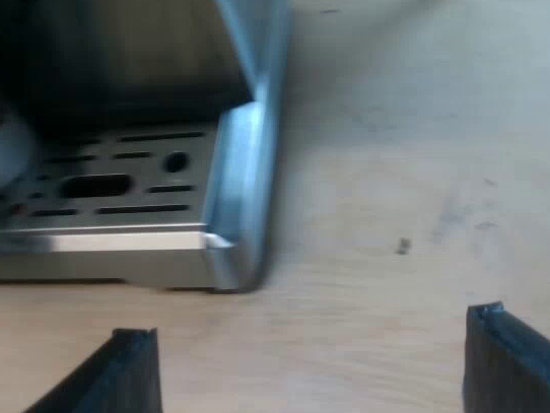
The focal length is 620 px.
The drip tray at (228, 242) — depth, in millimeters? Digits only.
388
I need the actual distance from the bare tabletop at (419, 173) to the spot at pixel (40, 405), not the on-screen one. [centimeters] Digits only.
39.2
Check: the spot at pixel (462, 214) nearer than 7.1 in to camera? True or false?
False
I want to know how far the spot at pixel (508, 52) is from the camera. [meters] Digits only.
0.501
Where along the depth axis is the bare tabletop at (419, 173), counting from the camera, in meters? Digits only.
0.448
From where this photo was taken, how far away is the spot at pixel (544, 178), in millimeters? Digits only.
422
